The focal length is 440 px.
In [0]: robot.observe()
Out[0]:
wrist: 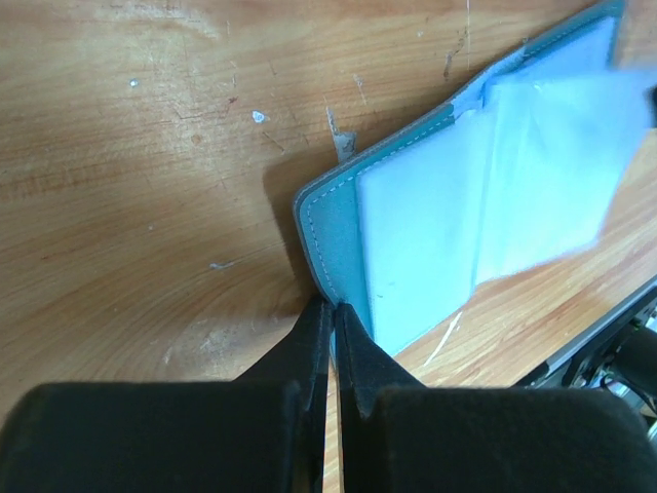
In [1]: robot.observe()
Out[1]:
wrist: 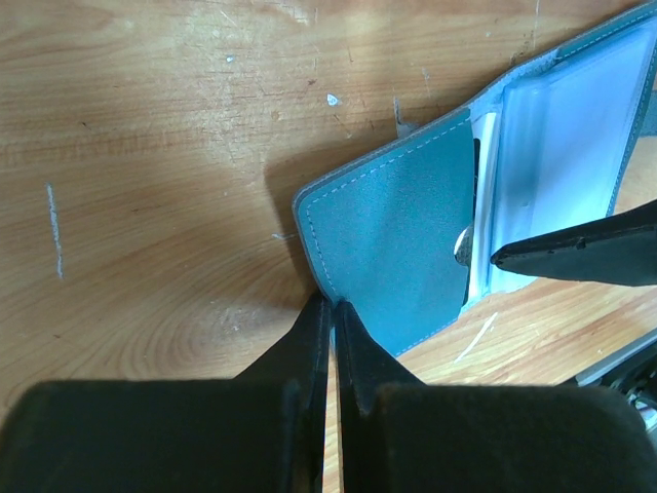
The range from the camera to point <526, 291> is 230 millimetres.
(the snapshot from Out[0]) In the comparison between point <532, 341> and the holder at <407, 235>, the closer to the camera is the holder at <407, 235>.
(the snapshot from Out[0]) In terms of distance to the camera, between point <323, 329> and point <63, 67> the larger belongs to point <323, 329>.
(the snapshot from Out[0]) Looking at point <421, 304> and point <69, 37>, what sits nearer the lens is point <69, 37>.
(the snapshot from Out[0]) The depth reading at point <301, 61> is 105 millimetres.
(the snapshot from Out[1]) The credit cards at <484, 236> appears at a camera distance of 168 millimetres.
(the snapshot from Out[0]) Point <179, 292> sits 115 millimetres from the camera.
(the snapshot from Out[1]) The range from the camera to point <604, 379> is 421 millimetres.
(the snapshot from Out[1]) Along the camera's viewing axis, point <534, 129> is 153 millimetres out.
